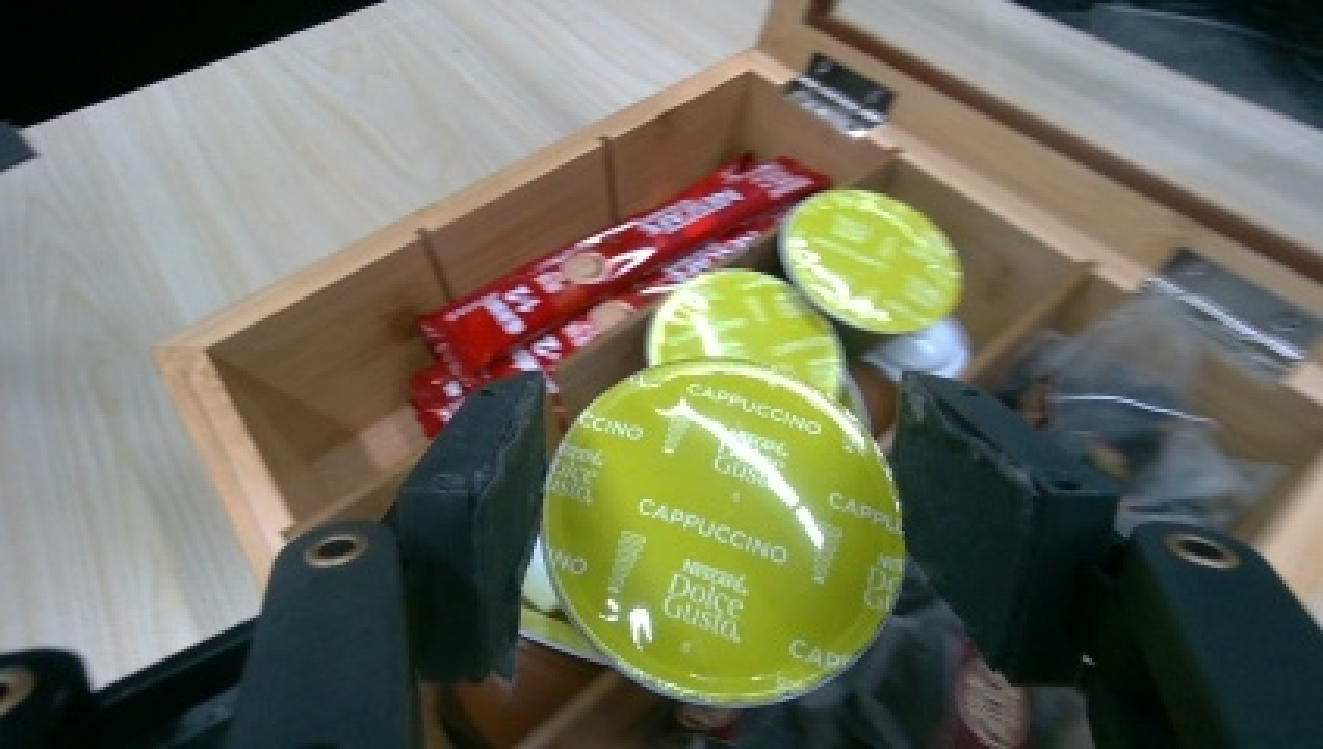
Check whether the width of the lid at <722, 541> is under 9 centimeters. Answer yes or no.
yes
